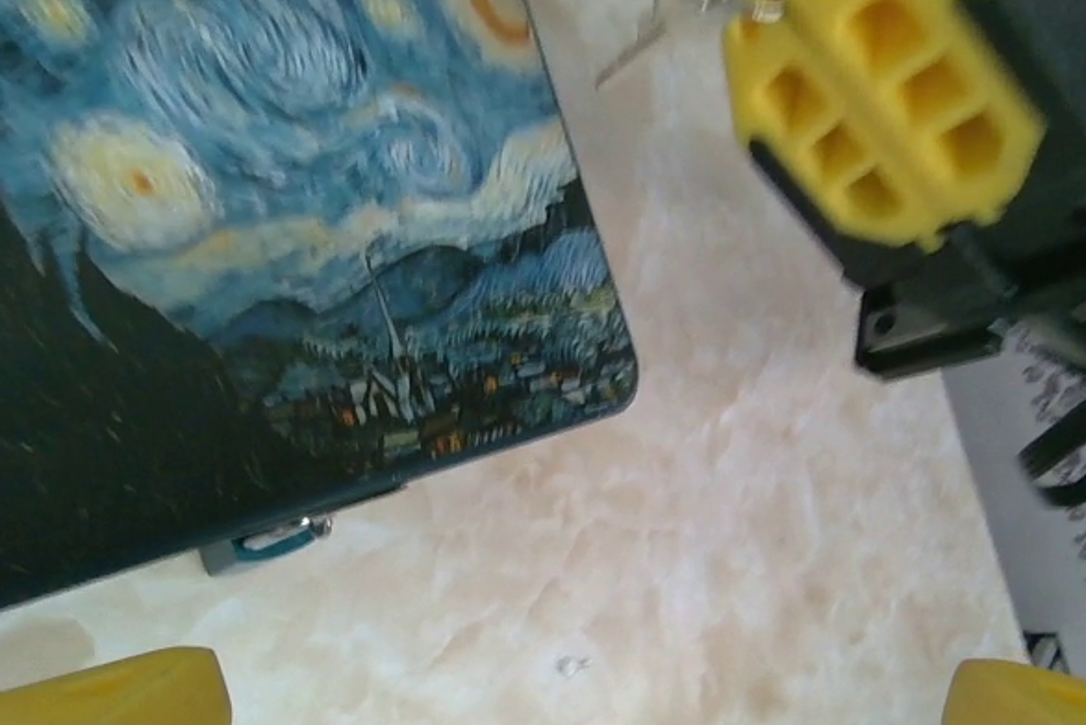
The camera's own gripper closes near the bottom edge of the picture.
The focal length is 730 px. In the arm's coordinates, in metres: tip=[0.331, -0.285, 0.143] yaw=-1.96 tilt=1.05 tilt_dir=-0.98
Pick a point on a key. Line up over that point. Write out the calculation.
Key: pixel (631, 50)
Going straight down, the gripper lands at: (227, 684)
Offset right in the picture ≈ 0.140 m
Offset up in the picture ≈ 0.302 m
Picture right, in the arm's axes = (cos(yaw), sin(yaw)) = (cos(-1.96), sin(-1.96)) = (-0.379, -0.925)
Picture up, in the arm's axes = (-sin(yaw), cos(yaw)) = (0.925, -0.379)
Move = offset right · picture right + offset up · picture up = 0.140 · (-0.379, -0.925) + 0.302 · (0.925, -0.379) = (0.226, -0.244) m
Goal = tip + move = (0.331, -0.285) + (0.226, -0.244) = (0.557, -0.529) m
Distance to move = √(0.226² + (-0.244)²) = 0.333 m
Lined up already (within 0.02 m)? 0.333 ≥ 0.02, so no
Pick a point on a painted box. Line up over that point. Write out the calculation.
Painted box: pixel (280, 253)
Going straight down, the gripper lands at: (227, 684)
Offset right in the picture ≈ -0.029 m, after correcting for the viewing angle (in raw pixels, the point is right of the landing spot)
Offset up in the picture ≈ 0.077 m
Picture right, in the arm's axes = (cos(yaw), sin(yaw)) = (cos(-1.96), sin(-1.96)) = (-0.379, -0.925)
Picture up, in the arm's axes = (-sin(yaw), cos(yaw)) = (0.925, -0.379)
Move = offset right · picture right + offset up · picture up = -0.029 · (-0.379, -0.925) + 0.077 · (0.925, -0.379) = (0.082, -0.002) m
Goal = tip + move = (0.331, -0.285) + (0.082, -0.002) = (0.413, -0.287) m
Distance to move = √(0.082² + (-0.002)²) = 0.082 m
Lined up already (within 0.02 m)? 0.082 ≥ 0.02, so no
